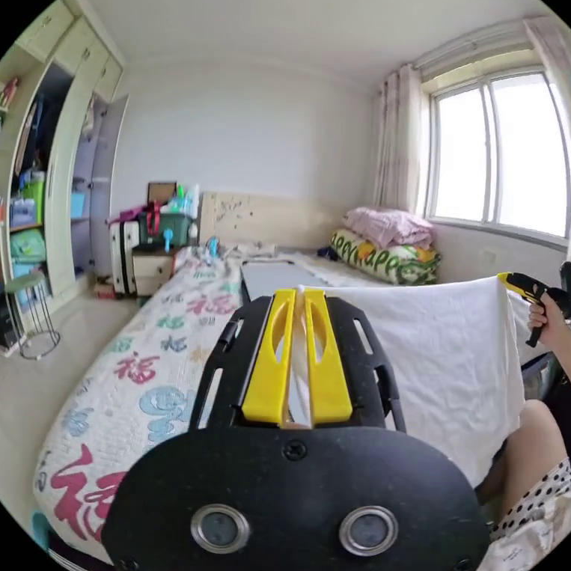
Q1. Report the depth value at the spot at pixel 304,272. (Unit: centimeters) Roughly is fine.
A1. around 226 centimeters

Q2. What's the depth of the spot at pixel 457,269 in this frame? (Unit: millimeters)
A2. around 2090 millimeters

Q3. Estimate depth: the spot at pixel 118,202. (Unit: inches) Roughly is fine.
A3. around 109 inches

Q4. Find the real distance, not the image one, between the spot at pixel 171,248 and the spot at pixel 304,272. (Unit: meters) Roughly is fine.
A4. around 1.98 meters

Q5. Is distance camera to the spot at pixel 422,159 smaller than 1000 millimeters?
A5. no

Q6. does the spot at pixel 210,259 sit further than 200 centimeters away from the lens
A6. yes

